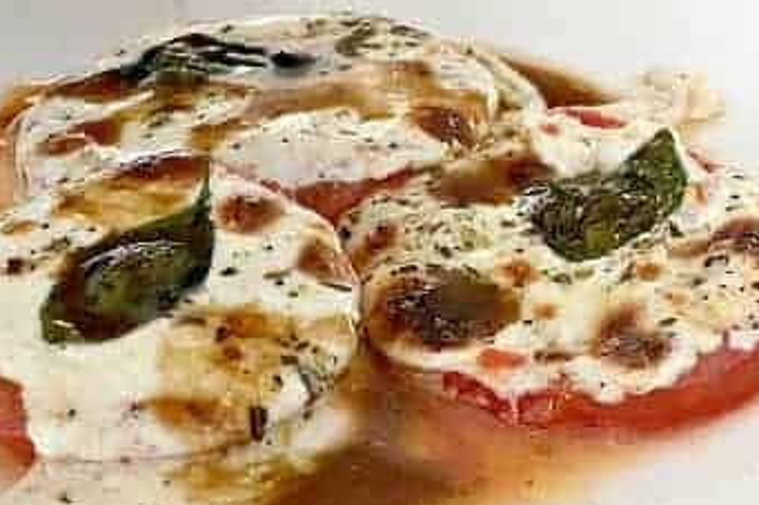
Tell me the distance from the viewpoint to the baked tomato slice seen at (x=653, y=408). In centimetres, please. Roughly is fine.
It's 40cm away.

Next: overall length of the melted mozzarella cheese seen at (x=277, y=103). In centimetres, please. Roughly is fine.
9cm.

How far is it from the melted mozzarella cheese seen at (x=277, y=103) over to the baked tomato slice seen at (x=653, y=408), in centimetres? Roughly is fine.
Approximately 10cm.

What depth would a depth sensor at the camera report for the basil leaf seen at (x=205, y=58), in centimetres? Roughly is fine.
49cm.

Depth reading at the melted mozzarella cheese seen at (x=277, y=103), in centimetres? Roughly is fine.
Looks like 47cm.

